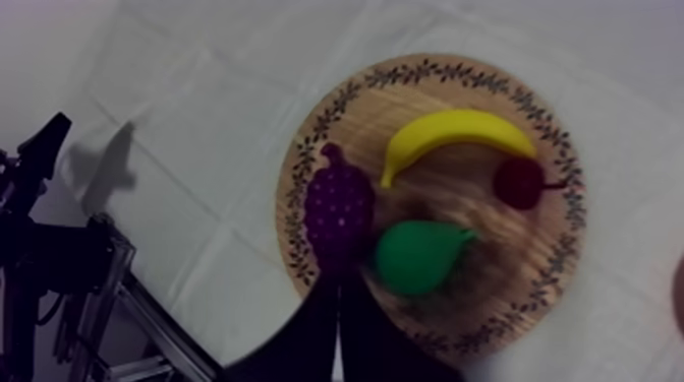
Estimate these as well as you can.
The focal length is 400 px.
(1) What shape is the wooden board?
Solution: The wooden board is round.
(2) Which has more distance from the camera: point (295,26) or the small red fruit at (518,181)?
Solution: Point (295,26)
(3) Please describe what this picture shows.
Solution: Several colorful fruit-shaped objects, including a banana and purple grapes, sit on a wooden board with a leafy border, with dark gripper fingers reaching in from below.
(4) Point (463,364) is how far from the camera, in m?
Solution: 0.339 m
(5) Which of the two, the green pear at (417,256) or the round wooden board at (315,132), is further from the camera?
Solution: The round wooden board
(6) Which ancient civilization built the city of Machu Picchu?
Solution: The Inca built Machu Picchu.
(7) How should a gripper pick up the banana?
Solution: Gently, across its middle.
